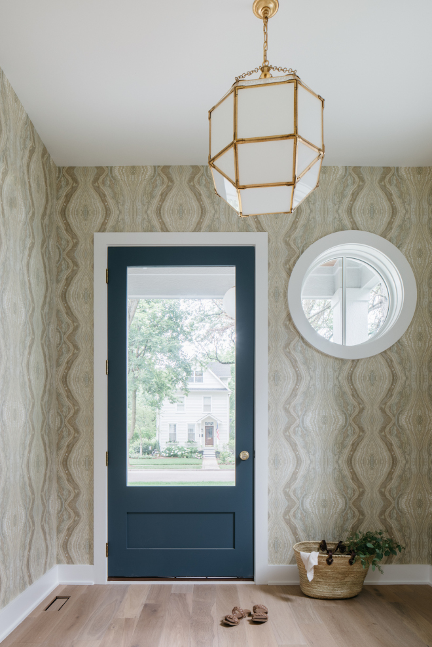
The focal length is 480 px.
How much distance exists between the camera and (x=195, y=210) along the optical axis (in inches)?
123

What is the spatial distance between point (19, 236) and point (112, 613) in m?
2.07

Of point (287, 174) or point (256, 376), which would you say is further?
point (256, 376)

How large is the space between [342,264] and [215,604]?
2217 millimetres

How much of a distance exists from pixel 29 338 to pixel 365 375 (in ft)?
6.68

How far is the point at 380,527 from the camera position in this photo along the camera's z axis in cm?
300

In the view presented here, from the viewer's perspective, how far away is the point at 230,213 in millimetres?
3127

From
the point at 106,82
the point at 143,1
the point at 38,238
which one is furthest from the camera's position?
the point at 38,238

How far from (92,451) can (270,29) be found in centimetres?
249

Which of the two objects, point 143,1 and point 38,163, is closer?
point 143,1

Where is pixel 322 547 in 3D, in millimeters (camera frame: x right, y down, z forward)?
(621, 1310, 2812)

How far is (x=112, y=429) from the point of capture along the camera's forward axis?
3057 millimetres

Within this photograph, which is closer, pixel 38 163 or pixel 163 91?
pixel 163 91

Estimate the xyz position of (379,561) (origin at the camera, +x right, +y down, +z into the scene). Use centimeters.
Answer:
(97, 141, 286)

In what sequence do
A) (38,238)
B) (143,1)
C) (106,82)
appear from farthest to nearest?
(38,238), (106,82), (143,1)

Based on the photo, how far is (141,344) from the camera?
3096mm

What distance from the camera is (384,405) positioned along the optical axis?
305cm

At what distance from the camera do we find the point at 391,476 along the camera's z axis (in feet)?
9.93

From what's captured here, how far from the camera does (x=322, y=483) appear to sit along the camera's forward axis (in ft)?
9.91

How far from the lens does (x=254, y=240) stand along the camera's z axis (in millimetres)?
3102

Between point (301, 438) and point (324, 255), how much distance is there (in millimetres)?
1204

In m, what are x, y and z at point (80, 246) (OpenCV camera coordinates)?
(-0.88, -0.50, 3.12)

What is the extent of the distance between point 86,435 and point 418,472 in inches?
83.1
